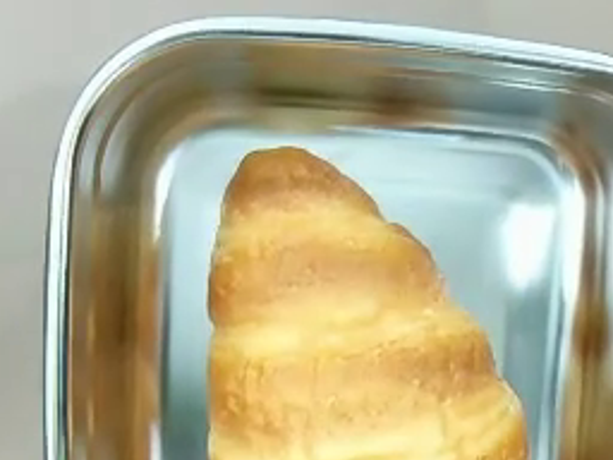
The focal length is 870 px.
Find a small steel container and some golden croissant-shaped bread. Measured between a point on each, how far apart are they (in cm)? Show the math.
Small steel container: at (556, 178), depth ≈ 20.3 cm
Golden croissant-shaped bread: at (365, 420), depth ≈ 16.2 cm
Gap in the image plane ≈ 6.6 cm
Depth gap = 20.3 − 16.2 = 4.1 cm
Straight-line distance = √(gap in the image plane² + depth gap²) = √(6.6² + 4.1²) = 7.8 cm
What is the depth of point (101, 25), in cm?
19.1
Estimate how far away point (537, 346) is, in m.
0.210
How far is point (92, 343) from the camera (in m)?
0.157
